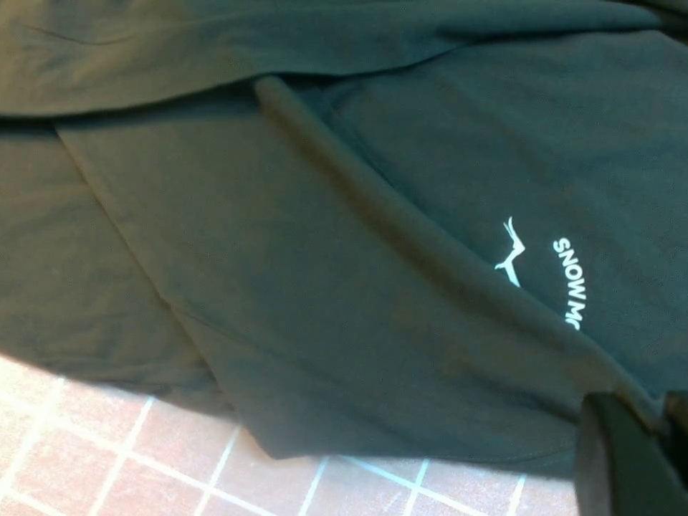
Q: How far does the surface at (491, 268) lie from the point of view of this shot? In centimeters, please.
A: approx. 34.5 cm
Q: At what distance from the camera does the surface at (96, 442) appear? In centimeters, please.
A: approx. 34.5 cm
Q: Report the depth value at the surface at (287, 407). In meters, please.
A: approx. 0.335 m
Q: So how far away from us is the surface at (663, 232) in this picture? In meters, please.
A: approx. 0.350 m
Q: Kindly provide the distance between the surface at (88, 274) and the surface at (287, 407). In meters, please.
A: approx. 0.133 m
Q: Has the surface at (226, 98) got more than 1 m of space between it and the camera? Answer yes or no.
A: no
